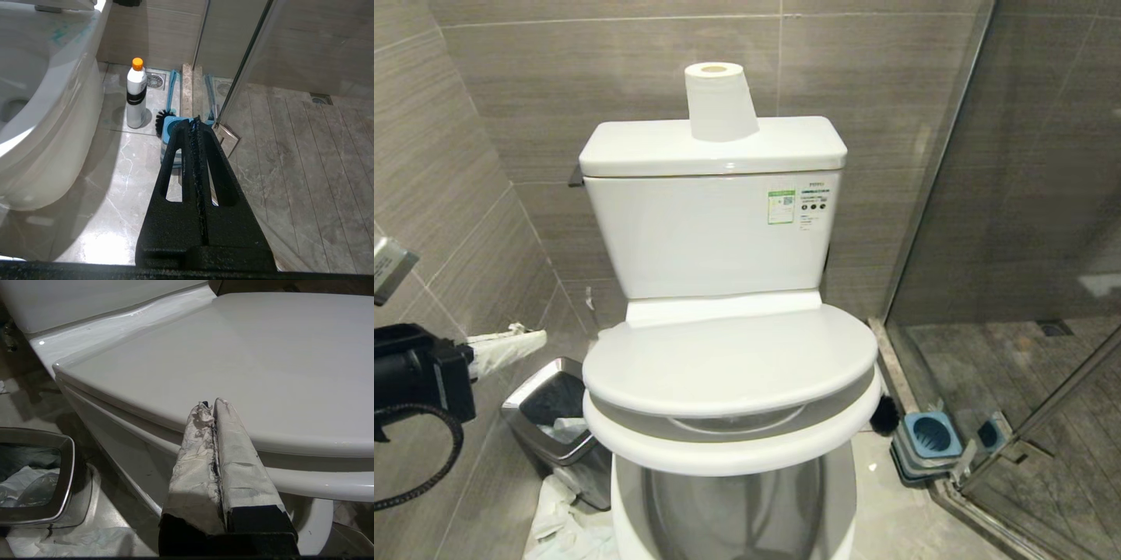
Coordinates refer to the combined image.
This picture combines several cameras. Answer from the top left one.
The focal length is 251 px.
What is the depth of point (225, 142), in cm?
56.5
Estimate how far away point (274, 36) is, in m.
0.38
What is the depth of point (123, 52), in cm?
102.7
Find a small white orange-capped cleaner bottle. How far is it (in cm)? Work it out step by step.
Location: (137, 95)
Opposite edges: (126, 92), (146, 93)
Span in the image = sqrt((146 - 126)**2 + (93 - 92)**2) = 20 px
Actual span ~ 6.4 cm
Distance = focal length * actual span / span in the image = 251 * 6.4 / 20 = 80.3 cm
